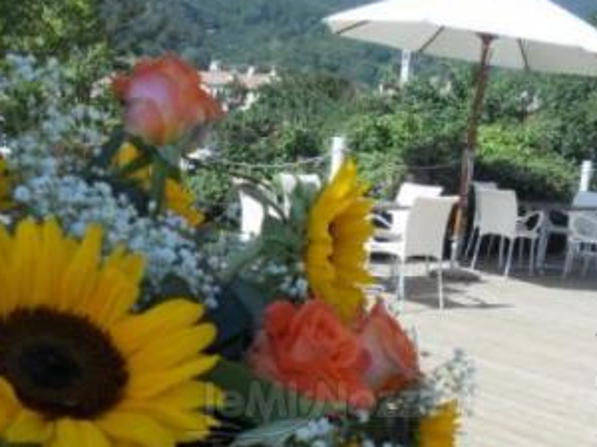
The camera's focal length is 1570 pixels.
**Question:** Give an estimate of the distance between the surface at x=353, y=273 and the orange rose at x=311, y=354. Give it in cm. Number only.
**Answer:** 14

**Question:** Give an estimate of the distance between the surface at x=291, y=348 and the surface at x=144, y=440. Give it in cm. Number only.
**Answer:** 11

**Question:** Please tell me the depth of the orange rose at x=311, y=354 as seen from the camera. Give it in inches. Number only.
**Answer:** 26

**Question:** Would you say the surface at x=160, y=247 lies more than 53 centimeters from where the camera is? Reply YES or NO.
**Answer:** YES.

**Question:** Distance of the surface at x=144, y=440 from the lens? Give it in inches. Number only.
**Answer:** 22

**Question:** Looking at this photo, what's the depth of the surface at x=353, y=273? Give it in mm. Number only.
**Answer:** 778

